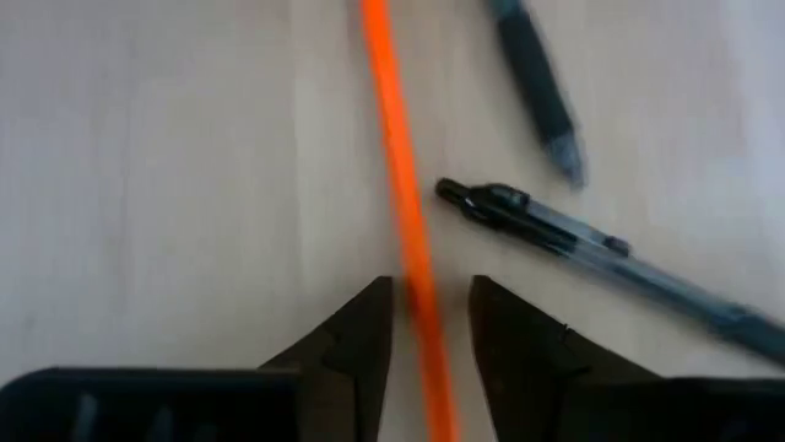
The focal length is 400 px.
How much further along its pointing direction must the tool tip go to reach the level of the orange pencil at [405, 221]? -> 0.006 meters
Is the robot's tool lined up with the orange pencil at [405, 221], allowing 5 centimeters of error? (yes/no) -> yes
